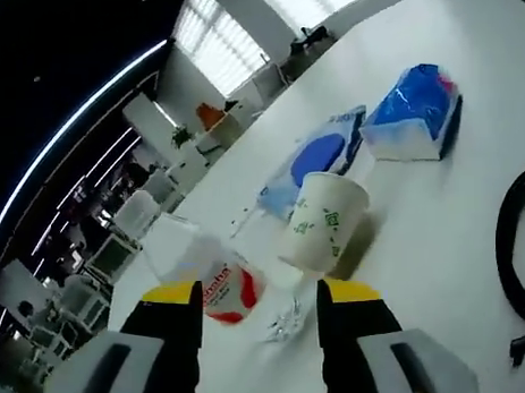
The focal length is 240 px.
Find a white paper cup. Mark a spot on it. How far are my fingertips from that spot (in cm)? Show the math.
Where the fingertips would meet: at (261, 262), depth ≈ 12.4 cm
White paper cup: at (331, 204), depth ≈ 20.5 cm
Forward = object depth - fingertip depth = 20.5 - 12.4 = 8.1 cm
Right of the fingertips ≈ 6.0 cm
Down from the fingertips ≈ -2.0 cm
Distance = sqrt(forward^2 + right^2 + down^2) = sqrt(8.1^2 + 6.0^2 + (-2.0)^2) = 10.3 cm
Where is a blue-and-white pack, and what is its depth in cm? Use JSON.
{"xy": [329, 151], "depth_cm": 37.0}
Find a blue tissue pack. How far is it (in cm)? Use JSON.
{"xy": [412, 126], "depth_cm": 21.3}
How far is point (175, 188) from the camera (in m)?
2.959
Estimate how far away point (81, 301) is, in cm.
223.2
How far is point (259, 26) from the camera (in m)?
3.287
